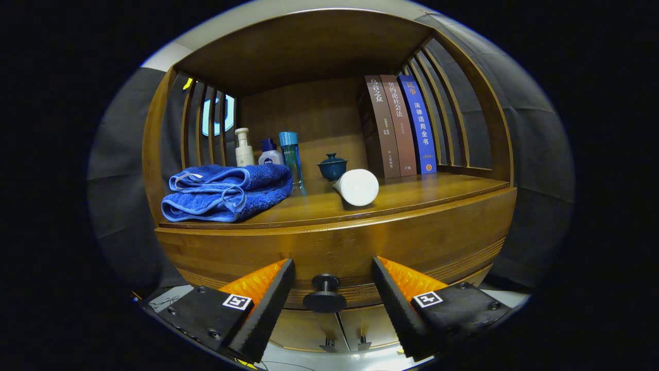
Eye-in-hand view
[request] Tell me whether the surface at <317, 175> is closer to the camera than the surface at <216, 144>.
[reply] No.
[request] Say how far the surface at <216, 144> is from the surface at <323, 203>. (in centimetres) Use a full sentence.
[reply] The estimated distance from the surface at <323, 203> to the surface at <216, 144> is 34.7 cm.
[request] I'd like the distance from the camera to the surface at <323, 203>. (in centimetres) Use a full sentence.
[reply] Looking through the camera, the surface at <323, 203> is about 19.1 cm away.
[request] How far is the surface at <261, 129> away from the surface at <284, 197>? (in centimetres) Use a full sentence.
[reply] The surface at <284, 197> lies at a distance from the surface at <261, 129> of about 33.5 cm.
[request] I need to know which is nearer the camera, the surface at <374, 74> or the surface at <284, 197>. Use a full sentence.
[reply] Between the surface at <374, 74> and the surface at <284, 197>, the one that comes first in depth is the surface at <284, 197>.
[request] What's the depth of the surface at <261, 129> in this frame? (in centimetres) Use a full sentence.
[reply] Measured from the camera, the surface at <261, 129> is 44.6 cm away.
